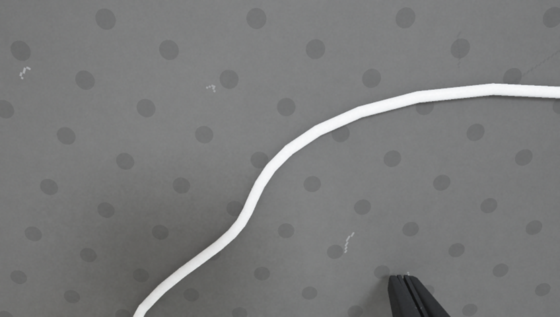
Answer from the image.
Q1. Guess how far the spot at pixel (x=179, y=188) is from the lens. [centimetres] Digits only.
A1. 12.9

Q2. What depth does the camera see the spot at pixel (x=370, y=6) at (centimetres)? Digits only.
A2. 11.2

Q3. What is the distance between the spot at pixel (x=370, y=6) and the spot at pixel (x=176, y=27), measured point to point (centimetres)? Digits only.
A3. 5.5

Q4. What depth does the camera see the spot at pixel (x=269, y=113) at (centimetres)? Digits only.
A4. 12.1

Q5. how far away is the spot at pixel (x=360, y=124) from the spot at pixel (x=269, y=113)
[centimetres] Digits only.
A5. 2.8

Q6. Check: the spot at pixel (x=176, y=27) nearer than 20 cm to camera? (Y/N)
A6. Y

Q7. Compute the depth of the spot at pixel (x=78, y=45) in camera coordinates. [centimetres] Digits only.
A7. 11.4

